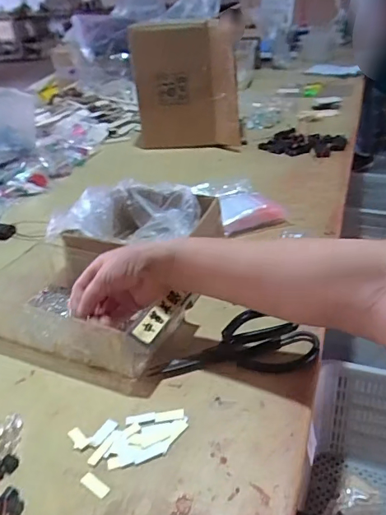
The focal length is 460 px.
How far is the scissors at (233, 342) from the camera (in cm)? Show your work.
Opposite edges: (154, 366), (314, 360)
Actual span across the view ≈ 18.1 cm
Span in the image = sqrt((314 - 154)^2 + (366 - 360)^2) = 160 px
Distance = focal length * actual span / span in the image = 460 * 18.1 / 160 = 52.0 cm
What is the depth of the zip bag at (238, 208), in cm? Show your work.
Opposite edges: (191, 187), (285, 220)
Actual span across the view ≈ 17.8 cm
Span in the image = sqrt((285 - 191)^2 + (220 - 187)^2) = 100 px
Distance = focal length * actual span / span in the image = 460 * 17.8 / 100 = 81.9 cm
